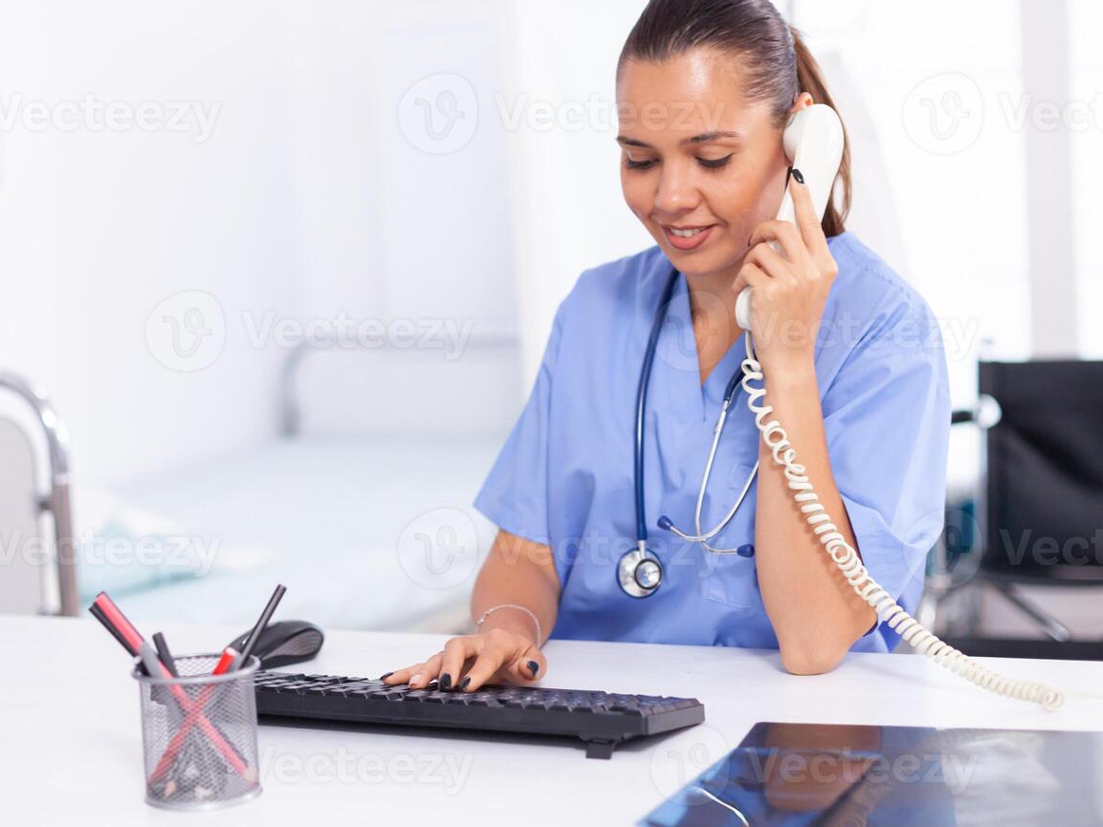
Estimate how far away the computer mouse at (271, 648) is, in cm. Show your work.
Endpoints: (229, 647), (320, 628)
Actual size ≈ 9.2 cm
Apparent size = √((320 − 229)² + (647 − 628)²) = 93 px
Focal length ≈ 1360 px
Distance = focal length × actual size ÷ apparent size = 1360 × 9.2 ÷ 93 = 134.5 cm
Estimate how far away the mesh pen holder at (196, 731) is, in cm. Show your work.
Endpoints: (197, 654), (196, 809)
Actual size ≈ 10.9 cm
Apparent size = √((197 − 196)² + (809 − 654)²) = 155 px
Distance = focal length × actual size ÷ apparent size = 1360 × 10.9 ÷ 155 = 95.6 cm
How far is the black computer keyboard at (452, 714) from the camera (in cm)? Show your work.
Endpoints: (255, 692), (696, 726)
Actual size ≈ 35.3 cm
Apparent size = √((696 − 255)² + (726 − 692)²) = 442 px
Distance = focal length × actual size ÷ apparent size = 1360 × 35.3 ÷ 442 = 108.6 cm
